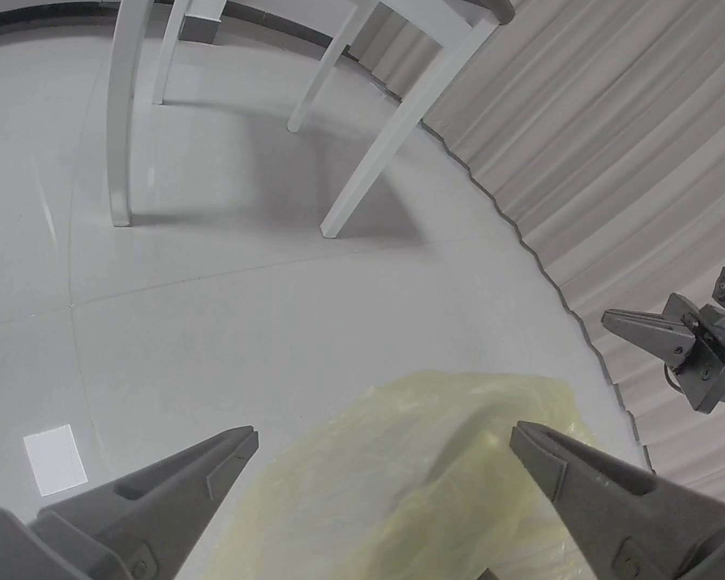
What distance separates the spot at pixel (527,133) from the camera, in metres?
About 1.084 m.
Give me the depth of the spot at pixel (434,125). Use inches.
Somewhere near 55.8 in.
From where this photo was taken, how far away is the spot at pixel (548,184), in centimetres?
Roughly 110.2 cm.
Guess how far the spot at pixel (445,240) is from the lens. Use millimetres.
766 mm.
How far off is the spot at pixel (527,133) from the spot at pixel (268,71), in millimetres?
Straight line: 1143 mm.
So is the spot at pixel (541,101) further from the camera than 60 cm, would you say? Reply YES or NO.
YES
